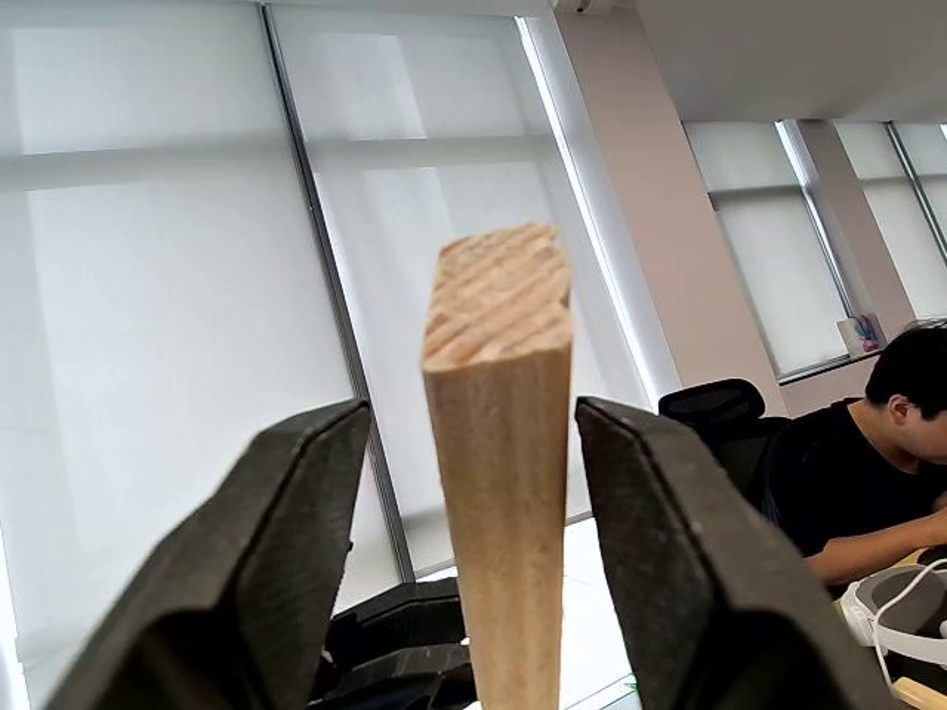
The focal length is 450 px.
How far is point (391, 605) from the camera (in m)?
0.168
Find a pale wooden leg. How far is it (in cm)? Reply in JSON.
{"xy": [497, 339], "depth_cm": 7.8}
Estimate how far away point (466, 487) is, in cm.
8.8
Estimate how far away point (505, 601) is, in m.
0.102
